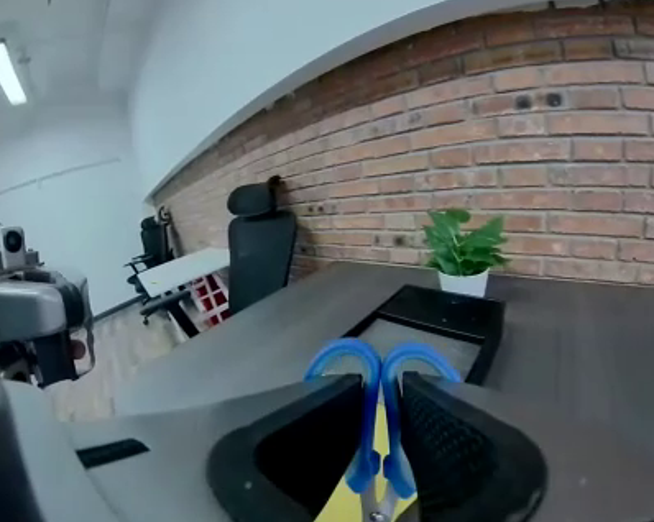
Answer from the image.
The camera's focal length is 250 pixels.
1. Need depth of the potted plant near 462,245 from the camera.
39.5 cm
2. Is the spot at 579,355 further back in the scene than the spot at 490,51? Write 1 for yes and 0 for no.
0
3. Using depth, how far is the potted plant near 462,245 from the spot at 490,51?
46.3 cm
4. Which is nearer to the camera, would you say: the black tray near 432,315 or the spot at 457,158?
The black tray near 432,315
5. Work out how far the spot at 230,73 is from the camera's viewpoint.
85.0 cm
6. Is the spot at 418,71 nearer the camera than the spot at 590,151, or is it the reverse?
The spot at 590,151
